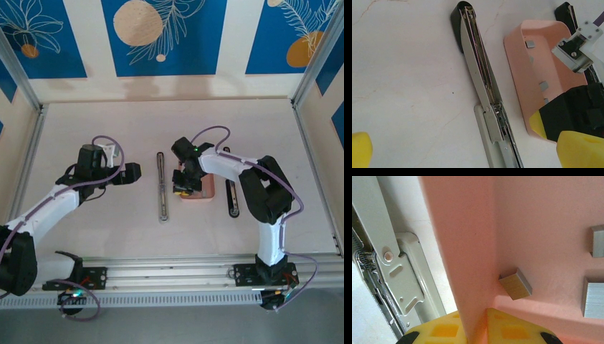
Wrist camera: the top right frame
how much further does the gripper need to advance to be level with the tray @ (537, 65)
0.233 metres
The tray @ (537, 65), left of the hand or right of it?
Right
